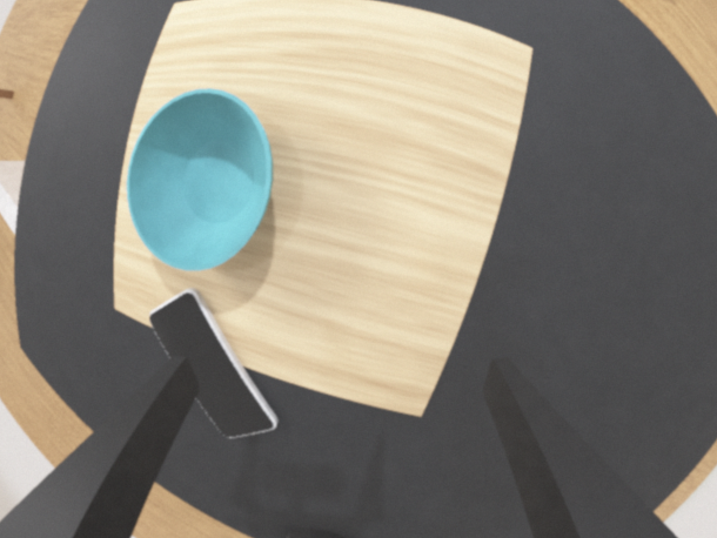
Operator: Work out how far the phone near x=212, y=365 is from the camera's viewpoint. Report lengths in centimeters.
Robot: Roughly 22.9 cm.
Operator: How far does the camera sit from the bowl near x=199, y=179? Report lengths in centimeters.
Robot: Roughly 20.0 cm.
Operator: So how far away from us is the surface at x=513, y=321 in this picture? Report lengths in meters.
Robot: Roughly 0.205 m.
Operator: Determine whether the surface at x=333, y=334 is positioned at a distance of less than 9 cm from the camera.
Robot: No.
